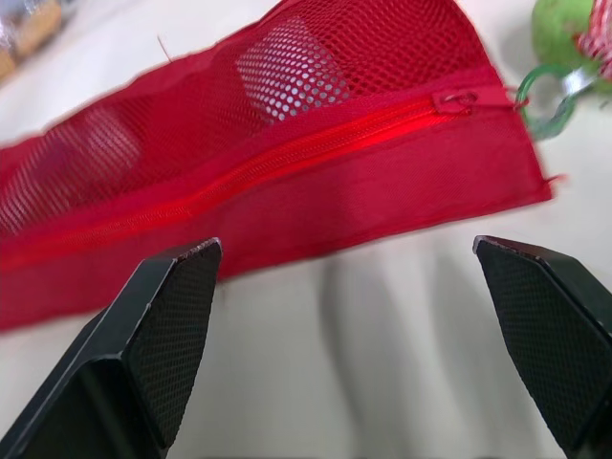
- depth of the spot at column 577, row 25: 123 mm.
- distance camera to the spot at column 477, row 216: 118 mm.
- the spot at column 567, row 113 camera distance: 117 mm.
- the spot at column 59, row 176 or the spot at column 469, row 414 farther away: The spot at column 59, row 176.
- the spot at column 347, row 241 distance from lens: 130 mm.
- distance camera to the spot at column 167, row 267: 72 mm.
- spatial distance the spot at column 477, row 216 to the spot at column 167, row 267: 94 mm.
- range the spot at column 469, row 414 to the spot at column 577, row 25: 127 mm.
